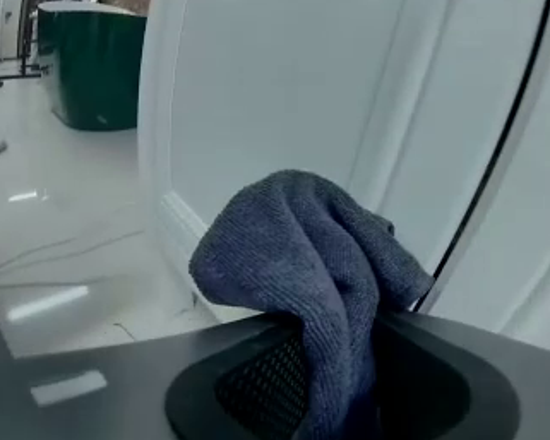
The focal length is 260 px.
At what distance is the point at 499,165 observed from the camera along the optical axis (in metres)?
0.059

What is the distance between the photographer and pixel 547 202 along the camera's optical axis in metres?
0.050

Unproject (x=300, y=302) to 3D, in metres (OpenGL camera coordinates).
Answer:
(0.008, -0.028, -0.087)

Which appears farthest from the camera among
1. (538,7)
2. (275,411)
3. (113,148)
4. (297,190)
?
(113,148)

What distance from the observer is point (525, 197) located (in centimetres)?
5.5

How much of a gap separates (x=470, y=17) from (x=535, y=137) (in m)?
0.045

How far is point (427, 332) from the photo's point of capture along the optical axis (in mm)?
73

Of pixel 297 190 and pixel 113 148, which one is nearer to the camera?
pixel 297 190

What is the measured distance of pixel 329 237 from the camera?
97mm

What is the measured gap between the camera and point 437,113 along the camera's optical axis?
7.1 centimetres

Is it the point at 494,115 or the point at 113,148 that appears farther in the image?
the point at 113,148

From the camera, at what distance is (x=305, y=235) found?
0.320ft

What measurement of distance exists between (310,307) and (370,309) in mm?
25

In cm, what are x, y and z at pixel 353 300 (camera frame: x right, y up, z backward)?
(2.8, -3.0, -9.1)

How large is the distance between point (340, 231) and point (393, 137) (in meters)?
0.042

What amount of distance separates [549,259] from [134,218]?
0.740 meters

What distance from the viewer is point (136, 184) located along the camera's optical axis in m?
0.794

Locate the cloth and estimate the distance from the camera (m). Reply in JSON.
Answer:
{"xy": [312, 271], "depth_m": 0.091}
